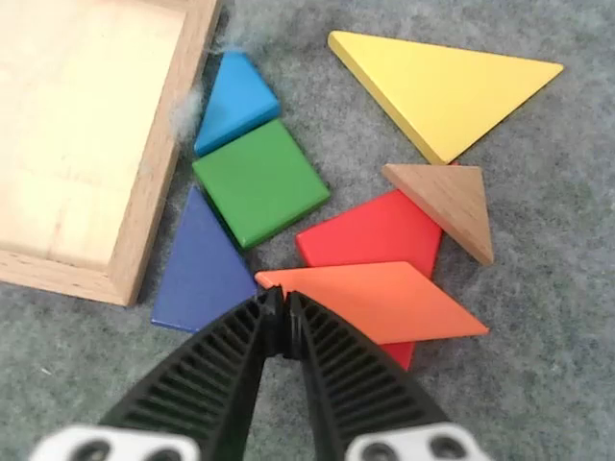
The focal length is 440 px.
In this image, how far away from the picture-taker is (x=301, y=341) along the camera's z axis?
0.366 feet

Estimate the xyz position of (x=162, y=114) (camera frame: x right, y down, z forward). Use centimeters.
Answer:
(-4.8, -3.8, 15.0)

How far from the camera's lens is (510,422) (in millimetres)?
144

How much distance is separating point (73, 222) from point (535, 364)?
6.37 inches

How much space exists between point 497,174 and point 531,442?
0.303 ft

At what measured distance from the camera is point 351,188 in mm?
156

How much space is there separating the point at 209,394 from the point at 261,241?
68 mm

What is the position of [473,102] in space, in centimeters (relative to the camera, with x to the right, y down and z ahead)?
(6.6, -4.7, 16.9)

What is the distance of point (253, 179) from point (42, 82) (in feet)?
0.268

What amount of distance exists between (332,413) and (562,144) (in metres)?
0.145

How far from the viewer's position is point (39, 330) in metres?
0.137

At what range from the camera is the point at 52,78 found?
0.154m

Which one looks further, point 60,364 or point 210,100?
point 210,100

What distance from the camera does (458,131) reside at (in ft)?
0.543

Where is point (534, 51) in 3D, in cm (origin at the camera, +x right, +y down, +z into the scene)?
(9.4, -7.0, 17.7)

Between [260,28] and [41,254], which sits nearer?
[41,254]

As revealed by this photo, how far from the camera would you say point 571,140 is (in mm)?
169

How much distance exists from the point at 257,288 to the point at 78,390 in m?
0.062

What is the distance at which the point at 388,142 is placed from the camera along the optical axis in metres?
0.162

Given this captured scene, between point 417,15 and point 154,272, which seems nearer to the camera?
point 154,272

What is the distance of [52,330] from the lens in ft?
0.450
